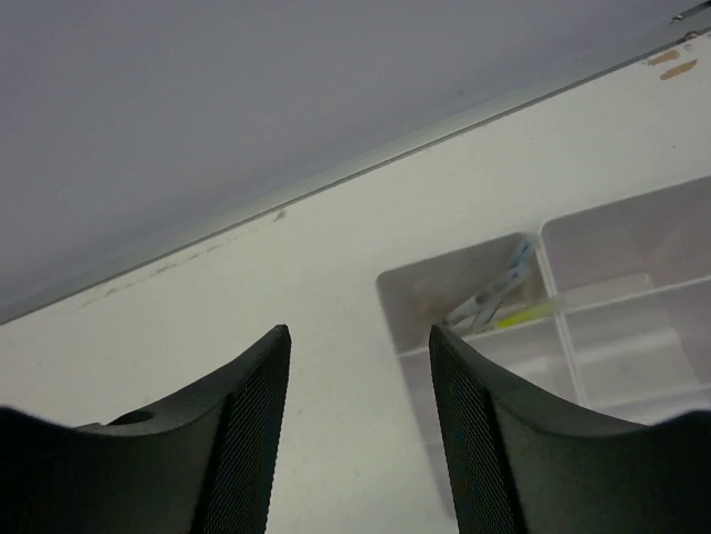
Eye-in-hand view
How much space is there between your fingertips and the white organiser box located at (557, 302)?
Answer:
About 0.156 meters.
